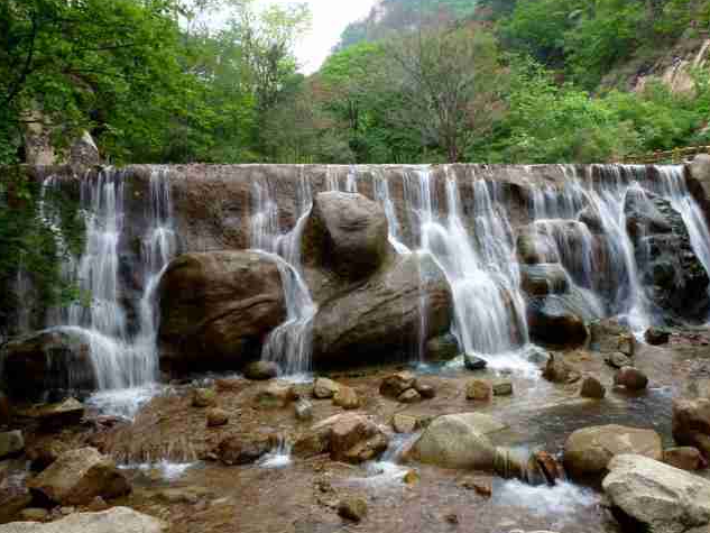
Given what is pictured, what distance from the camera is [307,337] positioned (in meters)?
8.88

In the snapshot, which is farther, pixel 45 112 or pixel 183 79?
pixel 183 79

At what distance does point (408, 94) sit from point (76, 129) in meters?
20.5

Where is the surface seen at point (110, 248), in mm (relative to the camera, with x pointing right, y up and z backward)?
(-4809, 354, -9939)

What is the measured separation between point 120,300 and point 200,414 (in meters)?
3.64

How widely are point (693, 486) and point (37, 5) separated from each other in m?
6.88

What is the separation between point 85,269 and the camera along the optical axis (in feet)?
31.5

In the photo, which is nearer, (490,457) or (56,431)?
(490,457)

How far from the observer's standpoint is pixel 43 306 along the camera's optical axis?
8.99 m

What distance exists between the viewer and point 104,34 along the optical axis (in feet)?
17.9

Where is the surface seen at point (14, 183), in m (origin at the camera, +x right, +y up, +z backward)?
(-3.85, 0.94, -5.75)

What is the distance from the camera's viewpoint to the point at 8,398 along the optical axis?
771cm

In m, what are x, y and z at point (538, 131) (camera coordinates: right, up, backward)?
(8.29, 6.05, -21.78)

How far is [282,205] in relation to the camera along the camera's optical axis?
11.4m

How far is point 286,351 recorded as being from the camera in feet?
29.2

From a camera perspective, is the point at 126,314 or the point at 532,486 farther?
the point at 126,314

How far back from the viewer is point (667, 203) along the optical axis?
12.9m

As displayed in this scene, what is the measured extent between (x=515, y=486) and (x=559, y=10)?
39453 mm

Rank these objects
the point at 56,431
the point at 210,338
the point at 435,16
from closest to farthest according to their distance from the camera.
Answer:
the point at 56,431, the point at 210,338, the point at 435,16

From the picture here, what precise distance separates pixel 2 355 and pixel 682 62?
32480 mm

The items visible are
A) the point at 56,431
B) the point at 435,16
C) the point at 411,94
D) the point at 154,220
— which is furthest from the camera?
the point at 435,16

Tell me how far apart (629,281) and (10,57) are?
41.3 ft

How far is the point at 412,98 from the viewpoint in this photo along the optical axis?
23701 millimetres
